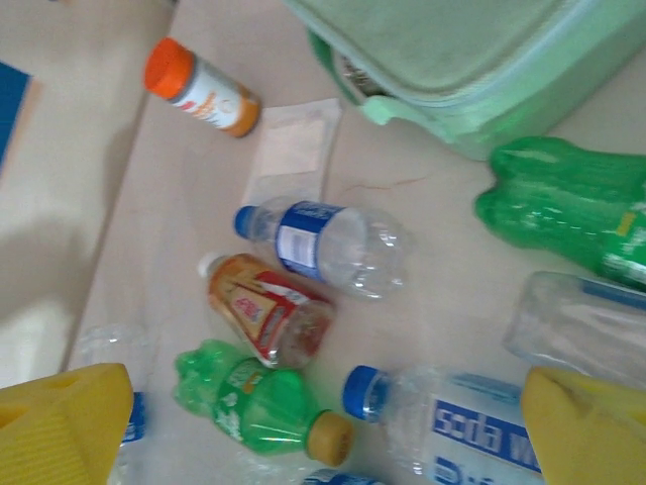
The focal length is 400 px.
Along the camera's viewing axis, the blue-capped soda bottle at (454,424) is 19 cm out.
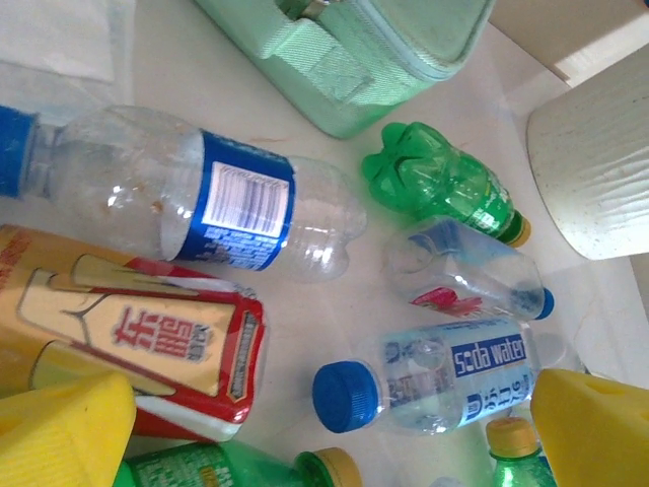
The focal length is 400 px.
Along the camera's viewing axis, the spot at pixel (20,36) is 17 cm out.
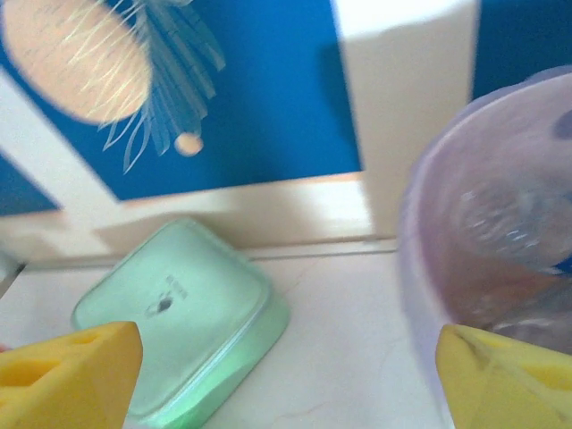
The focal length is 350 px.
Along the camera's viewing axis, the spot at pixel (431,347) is 16 cm out.
